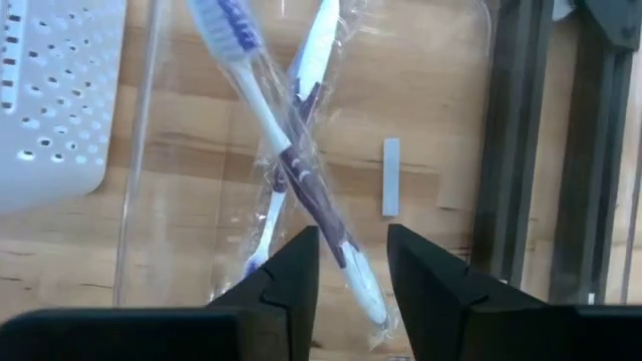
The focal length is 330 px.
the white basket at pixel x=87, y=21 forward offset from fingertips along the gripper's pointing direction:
2 inches
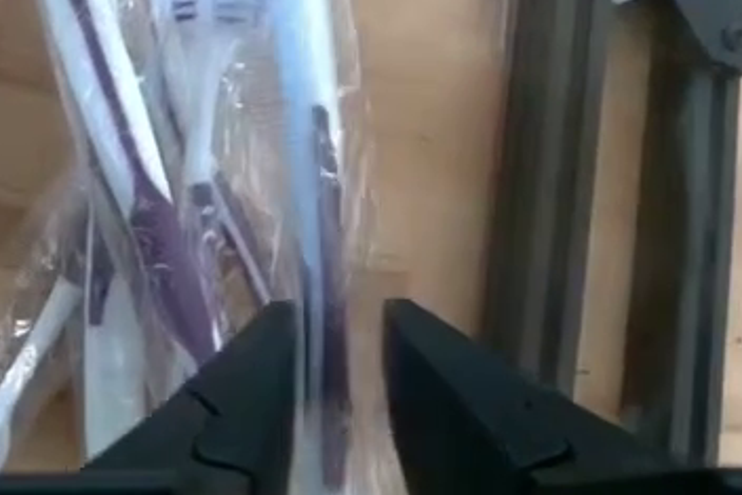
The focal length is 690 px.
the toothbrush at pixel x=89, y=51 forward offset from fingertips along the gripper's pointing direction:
2 inches
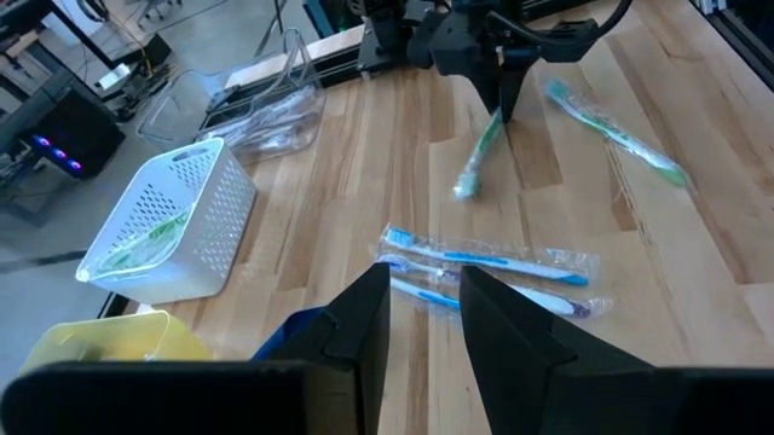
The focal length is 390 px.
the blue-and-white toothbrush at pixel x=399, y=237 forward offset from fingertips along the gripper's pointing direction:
10 inches
